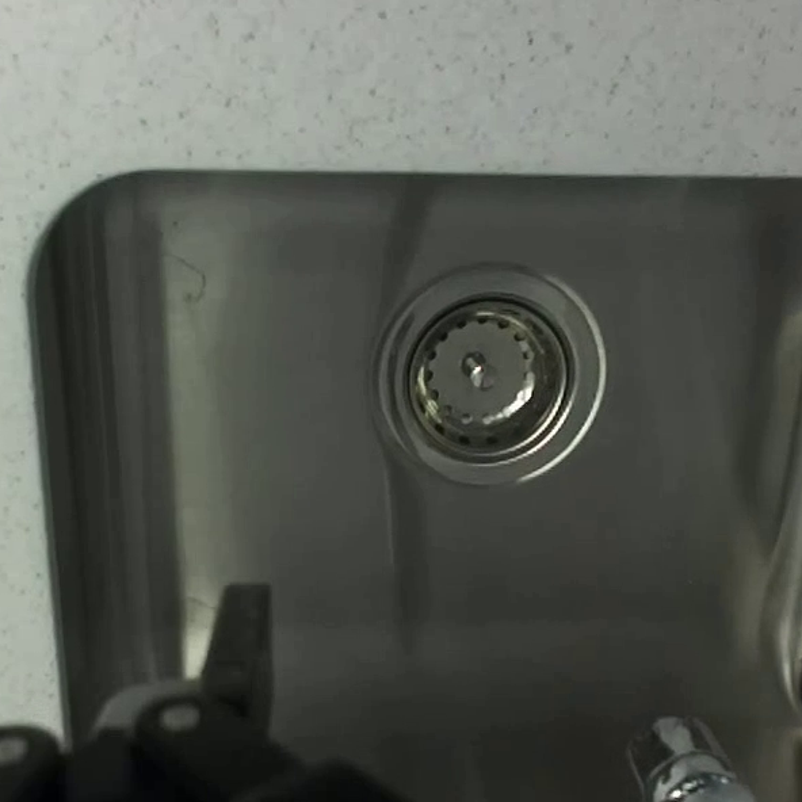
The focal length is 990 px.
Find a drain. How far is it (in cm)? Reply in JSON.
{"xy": [491, 343], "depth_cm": 51.7}
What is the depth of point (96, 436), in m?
0.47
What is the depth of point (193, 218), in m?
0.46
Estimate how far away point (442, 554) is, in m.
0.54
